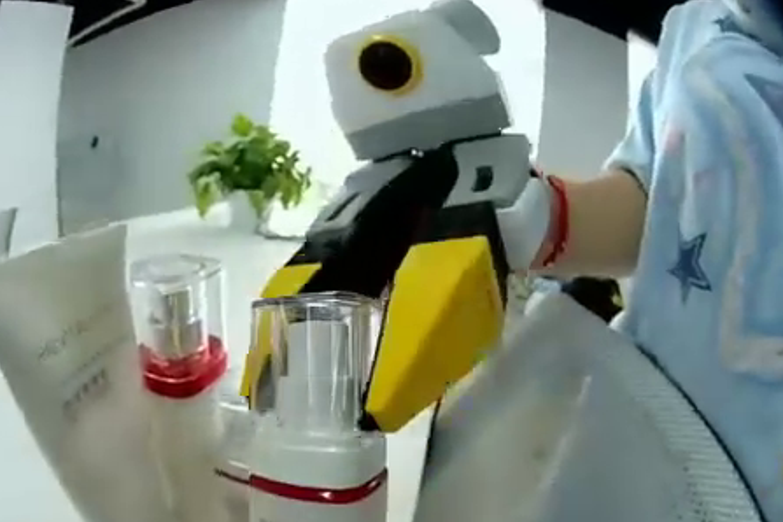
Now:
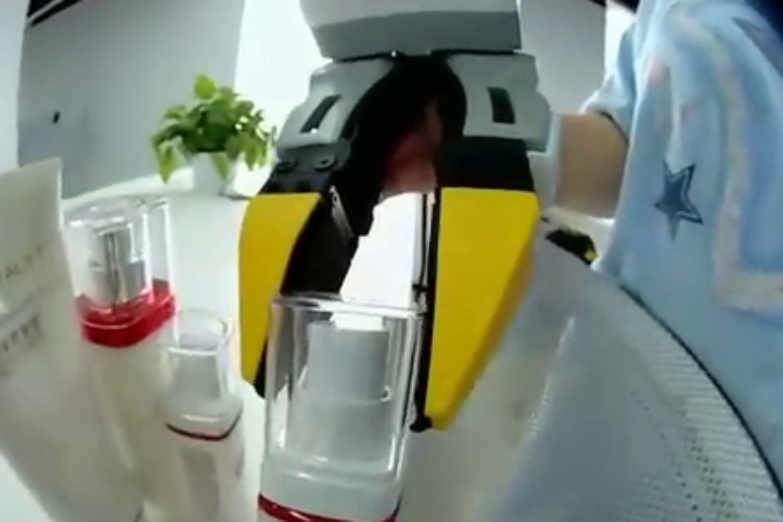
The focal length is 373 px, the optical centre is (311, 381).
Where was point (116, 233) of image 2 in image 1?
[176, 294]
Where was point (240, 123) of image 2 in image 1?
[277, 163]
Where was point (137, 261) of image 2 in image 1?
[195, 321]
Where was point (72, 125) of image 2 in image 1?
[110, 151]
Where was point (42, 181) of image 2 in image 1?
[111, 247]
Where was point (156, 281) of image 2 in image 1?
[211, 337]
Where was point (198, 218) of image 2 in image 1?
[235, 257]
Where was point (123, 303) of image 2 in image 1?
[180, 358]
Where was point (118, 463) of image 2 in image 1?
[166, 501]
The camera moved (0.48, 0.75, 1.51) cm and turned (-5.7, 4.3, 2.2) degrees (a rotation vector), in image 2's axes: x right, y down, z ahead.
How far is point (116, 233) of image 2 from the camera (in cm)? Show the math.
Match in image 1: (176, 294)
Lens distortion: too large to triangulate
Depth ≈ 10.6 cm
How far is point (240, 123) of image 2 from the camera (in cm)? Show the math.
Match in image 1: (277, 163)
Lens distortion: too large to triangulate
Depth ≈ 86.7 cm
